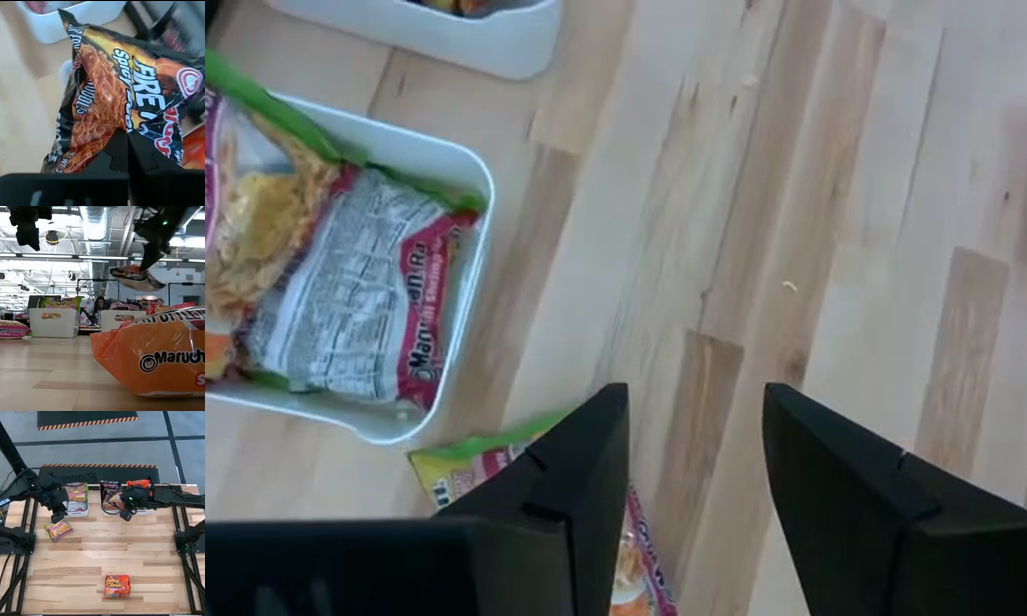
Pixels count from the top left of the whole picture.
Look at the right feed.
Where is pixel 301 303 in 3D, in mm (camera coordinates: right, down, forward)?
(-150, -2, 273)

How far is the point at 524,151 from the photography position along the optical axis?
349 millimetres

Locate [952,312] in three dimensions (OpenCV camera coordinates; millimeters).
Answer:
(236, 3, 374)

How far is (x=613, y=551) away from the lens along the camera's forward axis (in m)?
0.088

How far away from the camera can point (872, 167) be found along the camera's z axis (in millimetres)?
380

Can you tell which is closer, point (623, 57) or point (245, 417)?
point (245, 417)

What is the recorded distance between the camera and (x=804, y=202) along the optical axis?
1.214 feet

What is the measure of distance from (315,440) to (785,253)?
0.303m

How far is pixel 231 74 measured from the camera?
0.239m

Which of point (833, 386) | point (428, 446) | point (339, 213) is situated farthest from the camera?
point (833, 386)

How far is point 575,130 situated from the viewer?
35.5 cm

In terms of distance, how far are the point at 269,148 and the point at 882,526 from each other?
27.5 cm

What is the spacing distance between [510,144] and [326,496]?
0.751 ft

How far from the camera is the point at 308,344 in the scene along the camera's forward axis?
0.884 feet

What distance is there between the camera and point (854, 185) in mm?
377

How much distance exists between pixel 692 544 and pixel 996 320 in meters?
0.266

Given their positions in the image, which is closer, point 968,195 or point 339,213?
point 339,213
